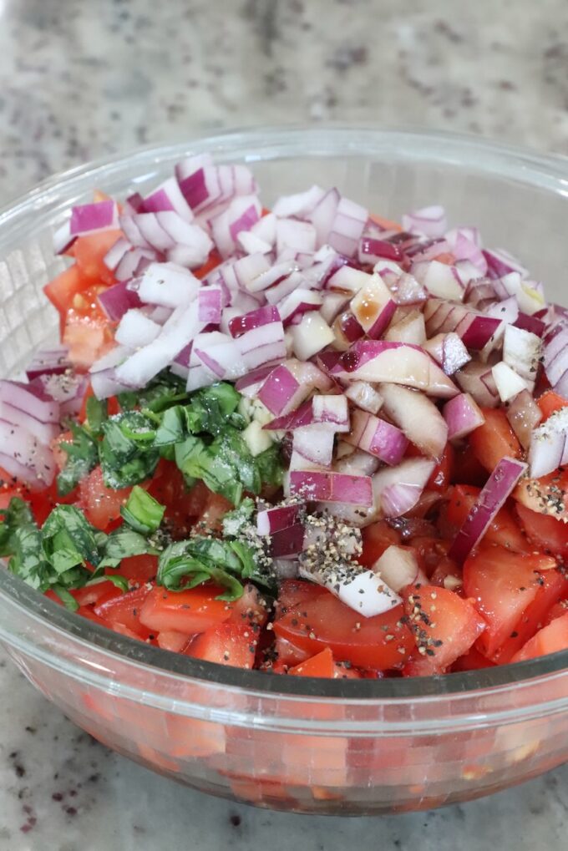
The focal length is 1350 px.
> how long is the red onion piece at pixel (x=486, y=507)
2.7 cm.
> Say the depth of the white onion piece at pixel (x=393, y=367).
31.6 cm.
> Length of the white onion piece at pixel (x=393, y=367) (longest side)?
2.8 cm.
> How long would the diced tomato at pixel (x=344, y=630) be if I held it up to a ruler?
3.0 cm.
